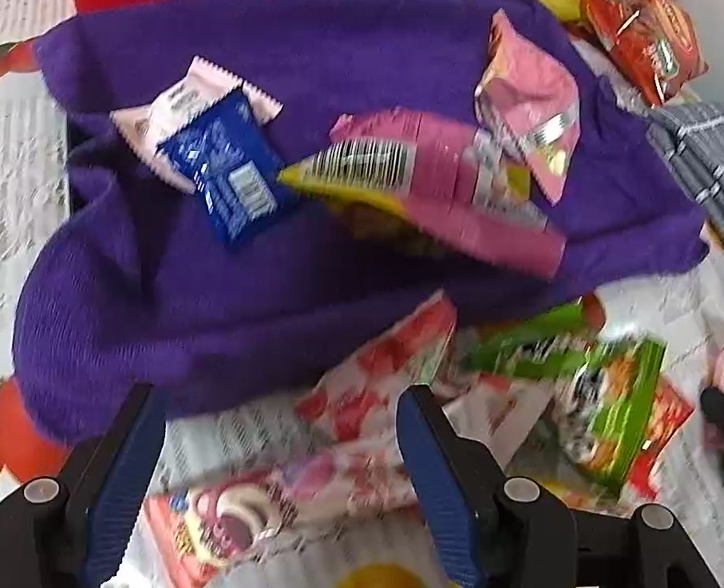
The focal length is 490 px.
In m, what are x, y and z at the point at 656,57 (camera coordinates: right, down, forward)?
(0.276, -0.202, 0.348)

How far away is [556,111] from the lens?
0.240 m

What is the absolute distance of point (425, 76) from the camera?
28.8 cm

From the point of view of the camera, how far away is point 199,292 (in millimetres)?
188

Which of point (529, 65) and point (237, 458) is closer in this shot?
point (237, 458)

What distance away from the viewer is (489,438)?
163 millimetres

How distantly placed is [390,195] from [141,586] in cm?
16.1

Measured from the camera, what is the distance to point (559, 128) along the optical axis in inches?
9.56

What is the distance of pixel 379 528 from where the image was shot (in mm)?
169

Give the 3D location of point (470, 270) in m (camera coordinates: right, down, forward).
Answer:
(0.043, -0.009, 0.189)

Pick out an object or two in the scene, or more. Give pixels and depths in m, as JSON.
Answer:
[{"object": "blue packet", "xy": [230, 171], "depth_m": 0.194}, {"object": "pink strawberry-print packet", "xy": [290, 482], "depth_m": 0.148}, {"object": "purple towel", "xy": [290, 75], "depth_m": 0.257}]

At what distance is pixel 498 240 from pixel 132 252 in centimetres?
13.2

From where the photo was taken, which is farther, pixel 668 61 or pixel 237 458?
pixel 668 61

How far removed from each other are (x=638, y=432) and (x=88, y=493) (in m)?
0.177

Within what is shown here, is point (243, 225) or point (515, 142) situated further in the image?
point (515, 142)

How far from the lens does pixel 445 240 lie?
0.164 m

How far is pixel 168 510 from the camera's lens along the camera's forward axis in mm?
145

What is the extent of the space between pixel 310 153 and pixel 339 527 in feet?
0.558
